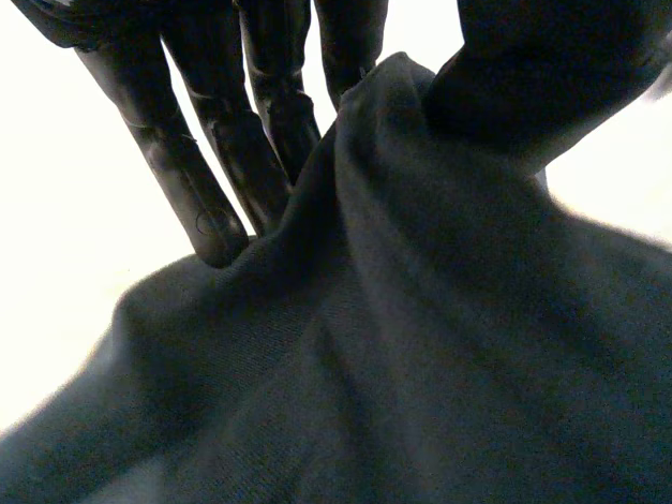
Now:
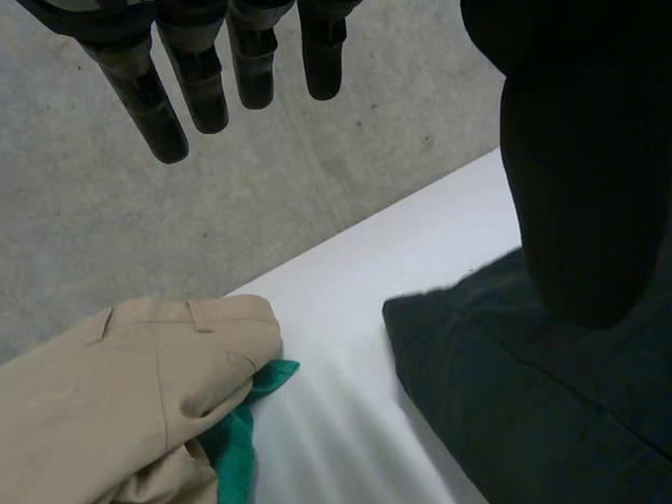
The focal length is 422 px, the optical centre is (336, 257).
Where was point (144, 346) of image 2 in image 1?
out of view
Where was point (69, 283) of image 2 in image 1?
out of view
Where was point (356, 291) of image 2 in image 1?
out of view
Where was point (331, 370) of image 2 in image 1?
out of view
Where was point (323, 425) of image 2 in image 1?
out of view
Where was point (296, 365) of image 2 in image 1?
out of view
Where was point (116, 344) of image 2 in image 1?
out of view
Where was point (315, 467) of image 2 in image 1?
out of view
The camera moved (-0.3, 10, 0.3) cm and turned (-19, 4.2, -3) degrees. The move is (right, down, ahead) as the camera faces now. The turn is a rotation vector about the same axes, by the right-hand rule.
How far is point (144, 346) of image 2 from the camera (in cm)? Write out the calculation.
Match in image 1: out of view, so can't triangulate
Estimated depth ≈ 30.7 cm
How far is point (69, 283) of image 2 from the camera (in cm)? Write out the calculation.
Match in image 1: out of view, so can't triangulate
Estimated depth ≈ 60.1 cm
